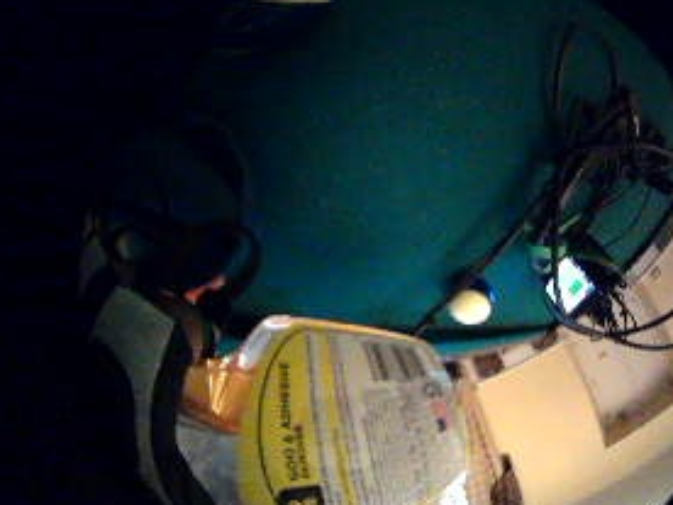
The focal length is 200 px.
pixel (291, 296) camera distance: 0.193 metres.
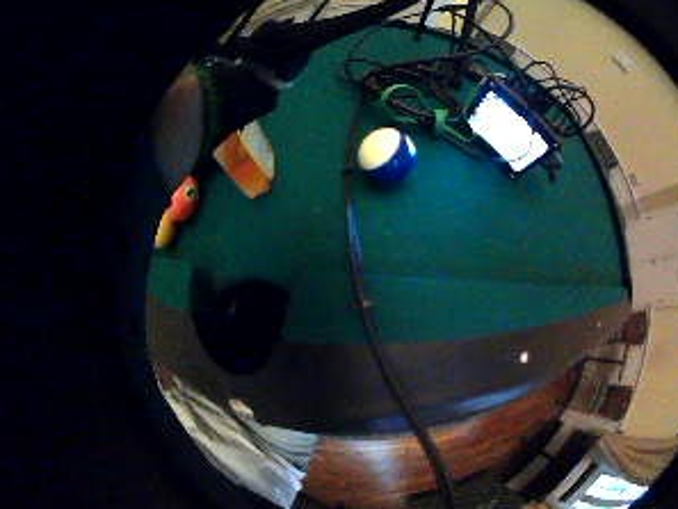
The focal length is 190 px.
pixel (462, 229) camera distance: 0.169 metres.
